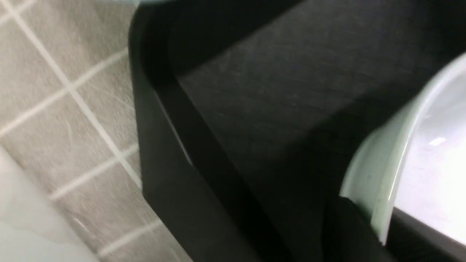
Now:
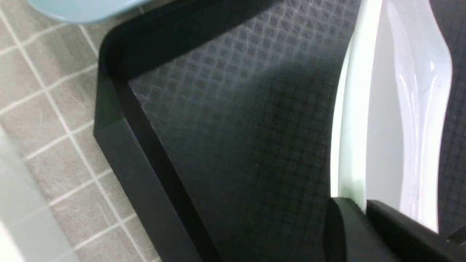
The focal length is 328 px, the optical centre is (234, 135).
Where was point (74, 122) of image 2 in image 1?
[124, 138]
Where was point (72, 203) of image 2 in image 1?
[134, 252]
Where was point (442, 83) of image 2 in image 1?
out of view
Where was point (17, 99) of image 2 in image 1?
[29, 107]
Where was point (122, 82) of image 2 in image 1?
[192, 66]
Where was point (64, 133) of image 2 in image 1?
[111, 155]
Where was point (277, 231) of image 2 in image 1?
out of view
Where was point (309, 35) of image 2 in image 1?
out of view
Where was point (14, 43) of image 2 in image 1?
[5, 10]
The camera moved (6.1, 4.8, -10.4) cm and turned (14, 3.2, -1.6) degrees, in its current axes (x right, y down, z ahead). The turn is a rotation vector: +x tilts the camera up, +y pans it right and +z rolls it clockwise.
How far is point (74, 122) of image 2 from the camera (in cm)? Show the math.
In image 1: (124, 138)
Lens distortion: small
Without the rotation = (124, 138) rotated by (-14, -3.2, 1.6) degrees = (98, 217)
Disparity in y = 217 - 122 = 95 px
Pixels from centre = 217 - 135 = 82 px
Depth = (focal length * move down - pixels from centre * move ahead) / disparity = (328 * 4.8 - 82 * (-10.4)) / 95 = (1574.4 - (-852.8)) / 95 = 2427.2 / 95 = 25.5 cm
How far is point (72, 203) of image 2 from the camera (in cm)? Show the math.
In image 1: (134, 252)
Lens distortion: small
Without the rotation = (134, 252) rotated by (-14, -3.2, 1.6) degrees = (94, 353)
Disparity in y = 353 - 203 = 150 px
Pixels from centre = 353 - 135 = 218 px
Depth = (focal length * move down - pixels from centre * move ahead) / disparity = (328 * 4.8 - 218 * (-10.4)) / 150 = (1574.4 - (-2267.2)) / 150 = 3841.6 / 150 = 25.6 cm
